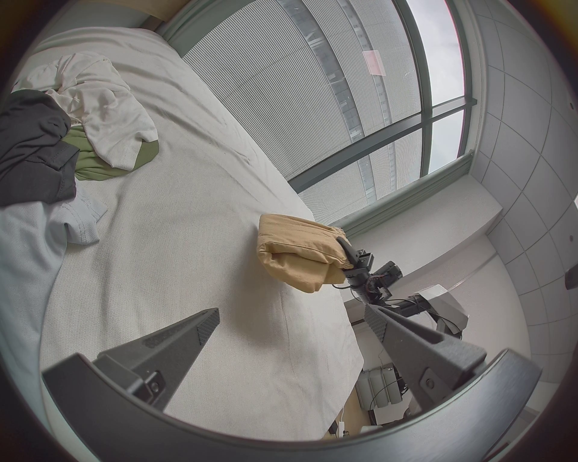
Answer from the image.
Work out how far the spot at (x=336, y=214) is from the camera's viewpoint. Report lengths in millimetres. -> Estimated at 1786 millimetres.
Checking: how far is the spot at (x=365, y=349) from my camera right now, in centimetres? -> Somewhere near 188.0 centimetres.
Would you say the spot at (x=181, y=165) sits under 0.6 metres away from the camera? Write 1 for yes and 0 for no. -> 1
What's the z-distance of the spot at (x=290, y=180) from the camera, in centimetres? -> Looks like 146.9 centimetres.
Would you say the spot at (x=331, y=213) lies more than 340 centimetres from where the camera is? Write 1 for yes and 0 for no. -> 0
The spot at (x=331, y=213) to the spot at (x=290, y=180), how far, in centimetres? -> Around 62.4 centimetres.
